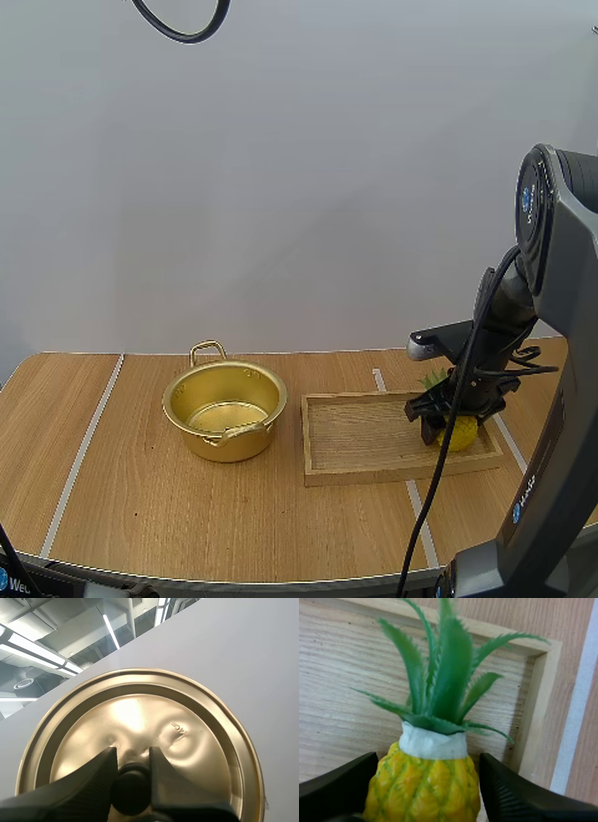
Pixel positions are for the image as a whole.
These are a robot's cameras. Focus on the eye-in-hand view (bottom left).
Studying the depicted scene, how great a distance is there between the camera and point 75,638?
7.735ft

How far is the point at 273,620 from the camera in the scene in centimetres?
35.5

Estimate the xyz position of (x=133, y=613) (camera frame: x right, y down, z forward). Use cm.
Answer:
(-26.3, -130.0, 244.3)

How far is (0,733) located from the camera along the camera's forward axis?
343 mm

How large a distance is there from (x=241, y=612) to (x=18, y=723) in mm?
498

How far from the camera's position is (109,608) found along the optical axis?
7.072 feet

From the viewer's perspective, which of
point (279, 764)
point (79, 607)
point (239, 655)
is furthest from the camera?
point (79, 607)

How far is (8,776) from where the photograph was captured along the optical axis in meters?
0.319

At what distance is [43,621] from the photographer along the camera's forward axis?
1.872 meters

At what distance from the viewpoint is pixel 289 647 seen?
0.333 metres

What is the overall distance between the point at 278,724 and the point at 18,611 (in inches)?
84.03

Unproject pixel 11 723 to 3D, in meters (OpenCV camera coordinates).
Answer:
(-0.273, 0.027, 0.347)

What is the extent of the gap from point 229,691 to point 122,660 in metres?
0.210

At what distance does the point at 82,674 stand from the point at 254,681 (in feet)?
1.060

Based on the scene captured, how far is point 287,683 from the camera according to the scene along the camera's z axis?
31.4 centimetres

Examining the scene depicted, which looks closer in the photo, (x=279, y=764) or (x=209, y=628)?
(x=279, y=764)

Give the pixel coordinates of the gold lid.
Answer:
[140,715]

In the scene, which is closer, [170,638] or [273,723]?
[273,723]
